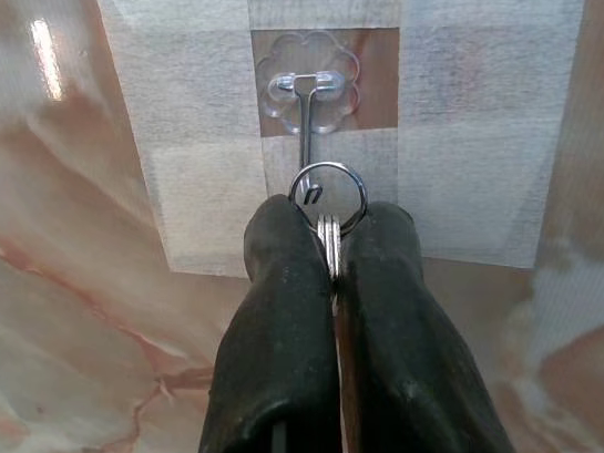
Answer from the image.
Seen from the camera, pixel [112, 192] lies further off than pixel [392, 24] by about 35 millimeters.
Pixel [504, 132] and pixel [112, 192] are 100 millimeters apart.
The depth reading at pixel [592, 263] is 112 millimeters.
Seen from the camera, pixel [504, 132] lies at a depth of 97 millimeters.
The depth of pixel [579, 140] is 95 millimeters.
